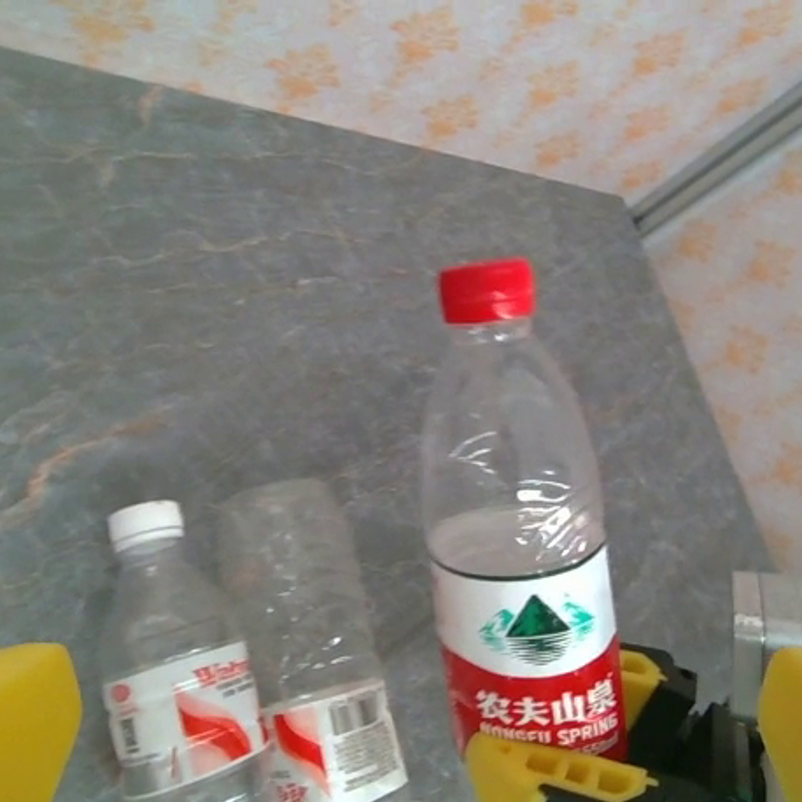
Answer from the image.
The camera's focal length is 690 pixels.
Which side of the white-capped bottle at [177, 678], left or right from the camera's view, is nearer to the red-capped bottle at [512, 503] for a hand to reach in? Answer: right
If we want the white-capped bottle at [177, 678] and the red-capped bottle at [512, 503] less likely to touch, which way should the red-capped bottle at [512, 503] be nudged sideways in the picture, right or left? Answer: right
Reading the photo as a north-up map, which of the red-capped bottle at [512, 503] or the white-capped bottle at [177, 678] would you reach first when walking in from its northern edge? Answer: the red-capped bottle
